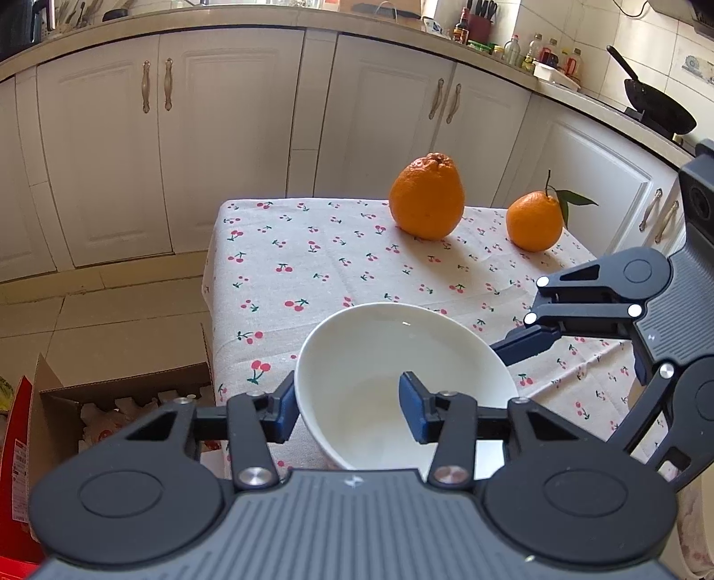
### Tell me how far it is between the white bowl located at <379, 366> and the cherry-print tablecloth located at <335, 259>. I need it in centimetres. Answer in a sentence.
As the crow flies, the white bowl located at <379, 366> to the cherry-print tablecloth located at <335, 259> is 14.2 cm.

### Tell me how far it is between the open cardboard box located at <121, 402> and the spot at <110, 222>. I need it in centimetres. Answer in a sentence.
As the crow flies, the open cardboard box located at <121, 402> to the spot at <110, 222> is 66.1 cm.

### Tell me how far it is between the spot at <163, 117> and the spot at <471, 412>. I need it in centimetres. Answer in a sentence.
As the crow flies, the spot at <163, 117> to the spot at <471, 412> is 92.3 cm.

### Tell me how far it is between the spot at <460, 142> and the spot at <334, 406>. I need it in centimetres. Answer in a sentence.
As the crow flies, the spot at <460, 142> to the spot at <334, 406> is 111.1 cm.

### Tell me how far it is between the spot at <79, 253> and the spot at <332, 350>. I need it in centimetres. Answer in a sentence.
As the crow flies, the spot at <79, 253> to the spot at <332, 350> is 109.1 cm.

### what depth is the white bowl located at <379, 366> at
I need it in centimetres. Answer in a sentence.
From where the picture was taken, the white bowl located at <379, 366> is about 18.0 cm away.

